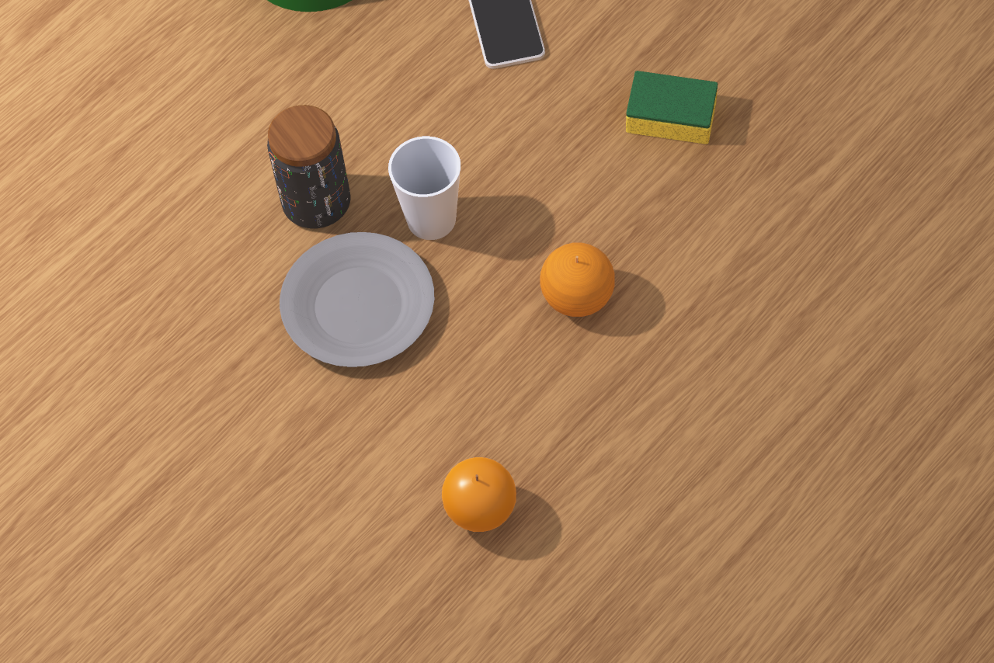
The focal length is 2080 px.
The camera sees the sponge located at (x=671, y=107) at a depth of 7.4 feet.
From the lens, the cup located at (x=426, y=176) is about 7.3 feet away.
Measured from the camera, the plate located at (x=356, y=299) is 7.2 feet away.
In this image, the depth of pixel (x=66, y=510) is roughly 6.9 feet.
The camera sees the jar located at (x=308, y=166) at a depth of 7.0 feet.
